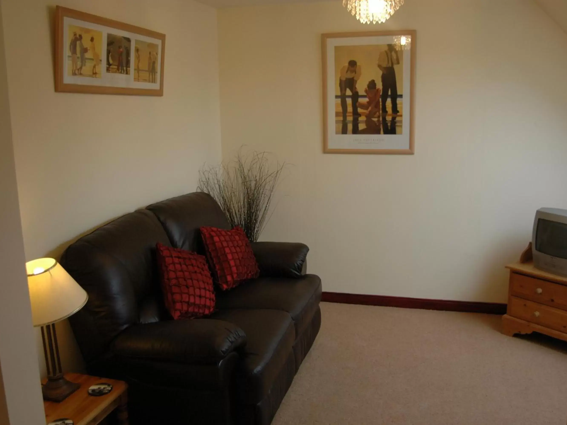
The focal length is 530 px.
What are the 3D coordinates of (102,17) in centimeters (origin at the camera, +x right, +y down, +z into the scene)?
(-98, -106, 289)

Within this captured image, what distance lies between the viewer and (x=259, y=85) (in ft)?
14.4

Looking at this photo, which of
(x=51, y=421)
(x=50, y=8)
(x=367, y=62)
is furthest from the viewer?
(x=367, y=62)

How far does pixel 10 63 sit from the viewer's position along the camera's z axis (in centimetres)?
237

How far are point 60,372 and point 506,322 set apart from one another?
294 cm

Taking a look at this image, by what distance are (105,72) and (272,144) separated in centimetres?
175

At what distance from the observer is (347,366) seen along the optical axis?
133 inches

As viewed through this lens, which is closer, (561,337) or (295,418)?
(295,418)

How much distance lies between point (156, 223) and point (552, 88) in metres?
2.94

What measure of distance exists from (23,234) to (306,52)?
2.66 metres

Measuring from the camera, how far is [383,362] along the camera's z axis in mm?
3431

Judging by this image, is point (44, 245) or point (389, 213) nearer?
point (44, 245)

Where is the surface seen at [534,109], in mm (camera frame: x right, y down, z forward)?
(1837, -756, 3862)

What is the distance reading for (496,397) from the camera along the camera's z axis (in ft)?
9.87

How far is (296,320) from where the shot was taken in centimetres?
305

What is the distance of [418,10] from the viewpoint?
3955 millimetres

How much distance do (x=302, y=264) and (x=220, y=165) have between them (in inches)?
55.9

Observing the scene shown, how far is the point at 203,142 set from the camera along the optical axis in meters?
4.27

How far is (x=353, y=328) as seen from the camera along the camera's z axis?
3.96m

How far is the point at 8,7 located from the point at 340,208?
277 centimetres

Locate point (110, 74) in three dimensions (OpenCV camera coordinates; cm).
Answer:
(-98, -78, 302)

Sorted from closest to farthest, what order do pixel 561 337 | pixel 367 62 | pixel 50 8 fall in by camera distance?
pixel 50 8
pixel 561 337
pixel 367 62
